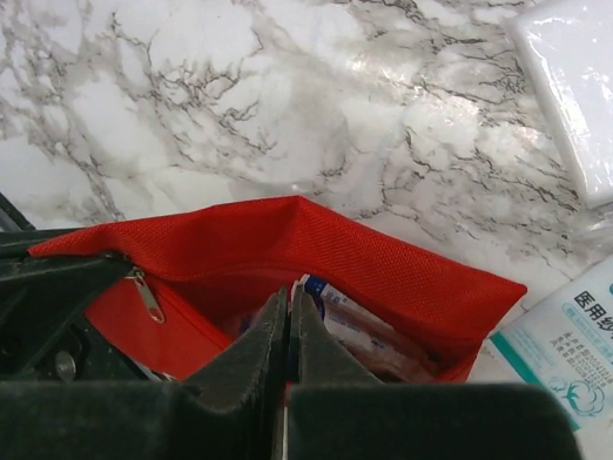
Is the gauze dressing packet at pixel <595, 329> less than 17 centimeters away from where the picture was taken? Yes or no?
no
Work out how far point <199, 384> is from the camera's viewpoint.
Approximately 7.8 centimeters.
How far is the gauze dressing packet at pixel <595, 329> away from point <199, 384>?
I'd say 20.9 centimeters.
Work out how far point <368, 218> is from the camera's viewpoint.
27.6 centimeters from the camera.
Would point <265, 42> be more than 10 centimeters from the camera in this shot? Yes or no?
yes
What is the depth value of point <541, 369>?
Approximately 22.9 centimeters.
